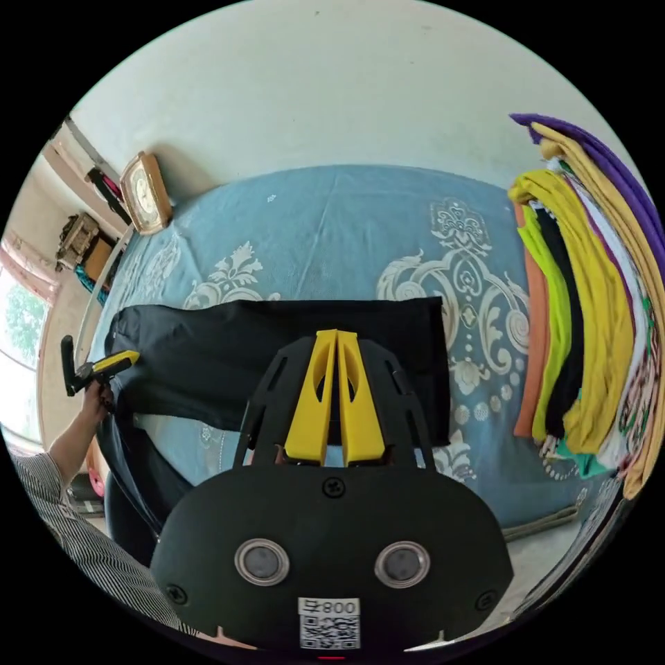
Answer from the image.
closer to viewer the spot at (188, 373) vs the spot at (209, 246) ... the spot at (188, 373)
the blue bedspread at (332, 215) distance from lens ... 0.24 meters
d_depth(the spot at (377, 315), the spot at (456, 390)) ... 0.03 meters
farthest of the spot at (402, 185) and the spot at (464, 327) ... the spot at (402, 185)
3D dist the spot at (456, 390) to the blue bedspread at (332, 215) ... 0.26 meters
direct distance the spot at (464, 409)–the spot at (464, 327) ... 0.08 meters
